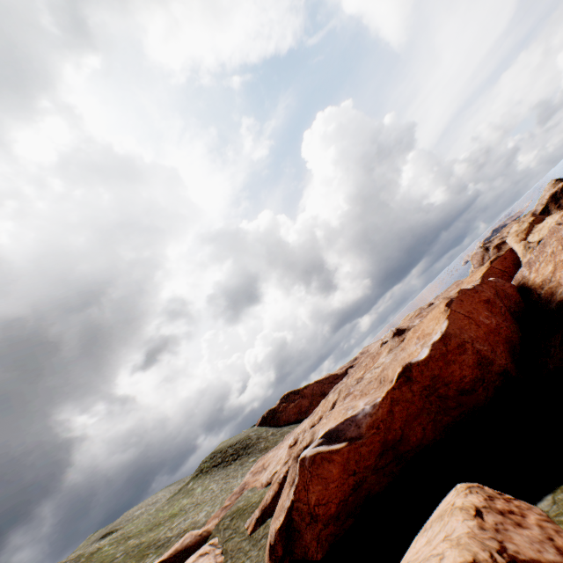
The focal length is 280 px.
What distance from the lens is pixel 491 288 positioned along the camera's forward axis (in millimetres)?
35312

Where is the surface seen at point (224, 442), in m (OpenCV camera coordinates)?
(-13.42, 38.17, 66.56)

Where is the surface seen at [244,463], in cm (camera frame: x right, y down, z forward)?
(-665, 3233, 5009)

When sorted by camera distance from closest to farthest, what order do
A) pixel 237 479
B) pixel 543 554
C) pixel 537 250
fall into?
pixel 543 554
pixel 537 250
pixel 237 479

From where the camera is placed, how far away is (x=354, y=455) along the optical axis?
20859 millimetres

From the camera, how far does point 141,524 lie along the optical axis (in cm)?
4675

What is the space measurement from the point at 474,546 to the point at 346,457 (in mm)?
10589

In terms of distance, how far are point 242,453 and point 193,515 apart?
1733cm

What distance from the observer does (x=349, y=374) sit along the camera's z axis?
54688mm

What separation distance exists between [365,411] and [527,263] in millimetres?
34173

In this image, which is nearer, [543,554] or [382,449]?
[543,554]

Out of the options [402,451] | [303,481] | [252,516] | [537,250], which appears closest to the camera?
[303,481]

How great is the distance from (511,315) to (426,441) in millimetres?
21701

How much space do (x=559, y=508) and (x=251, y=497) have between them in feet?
95.2

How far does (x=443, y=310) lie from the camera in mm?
27609

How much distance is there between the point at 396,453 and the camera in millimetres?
22344

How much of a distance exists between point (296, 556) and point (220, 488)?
1157 inches

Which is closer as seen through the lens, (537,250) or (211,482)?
(537,250)

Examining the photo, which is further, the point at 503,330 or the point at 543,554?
the point at 503,330

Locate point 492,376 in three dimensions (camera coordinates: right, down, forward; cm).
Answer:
(1871, 848, 2500)

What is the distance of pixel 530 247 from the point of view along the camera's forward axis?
44969 mm

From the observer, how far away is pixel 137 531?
1690 inches

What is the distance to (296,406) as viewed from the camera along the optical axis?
6594 centimetres
